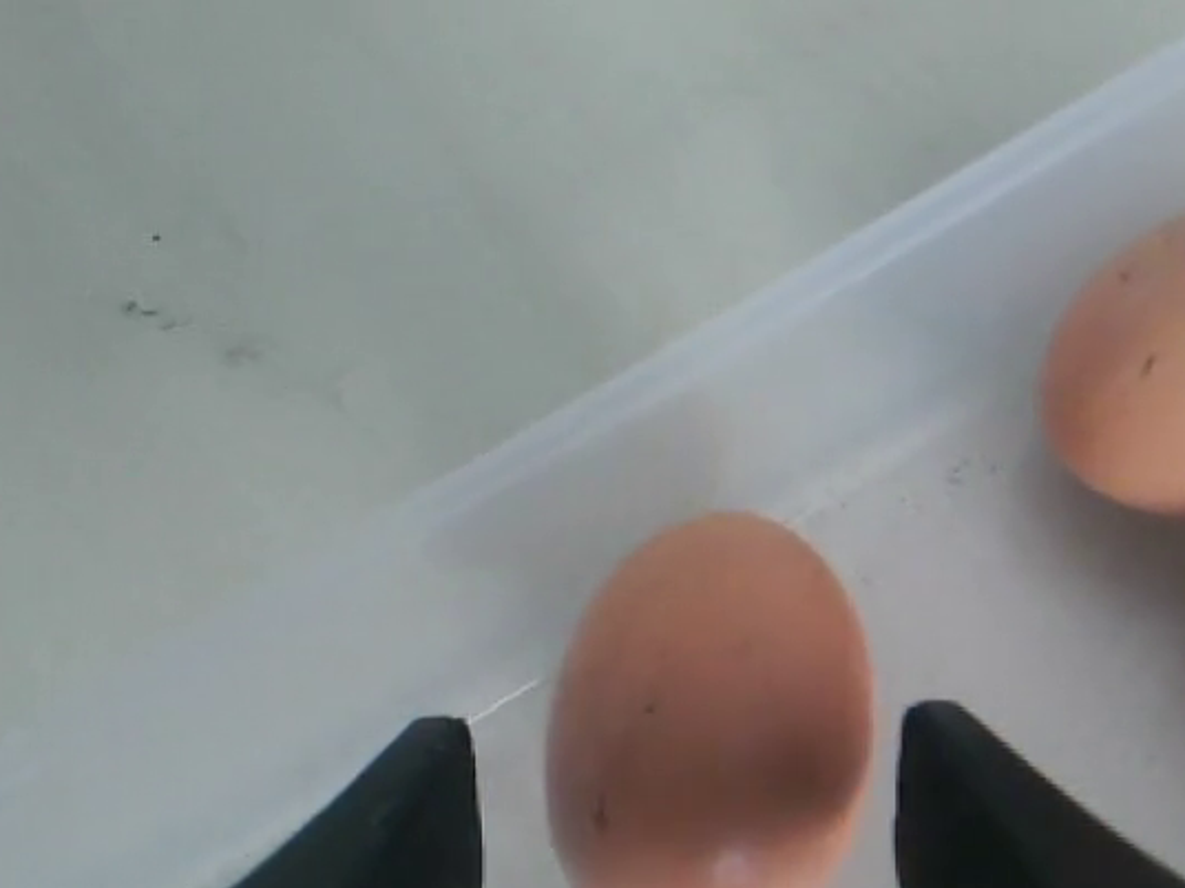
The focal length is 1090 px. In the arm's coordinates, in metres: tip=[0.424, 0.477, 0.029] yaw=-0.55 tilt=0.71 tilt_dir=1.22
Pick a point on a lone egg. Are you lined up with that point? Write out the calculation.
Lone egg: at (706, 738)
Where the gripper would land if it went straight down: (685, 792)
Gap right in the image ≈ 0.003 m
Gap up in the image ≈ 0.005 m
Image right, in the arm's axes = (cos(yaw), sin(yaw)) = (cos(-0.55), sin(-0.55)) = (0.853, -0.523)
Image up, in the arm's axes = (-sin(yaw), cos(yaw)) = (0.523, 0.853)
Move = gap right * image right + gap up * image up = 0.003 * (0.853, -0.523) + 0.005 * (0.523, 0.853) = (0.005, 0.003) m
Target = tip + move = (0.424, 0.477) + (0.005, 0.003) = (0.429, 0.480) m
Distance to move = sqrt(0.005^2 + 0.003^2) = 0.006 m
Lined up (within 0.02 m)? 0.006 < 0.02, so yes
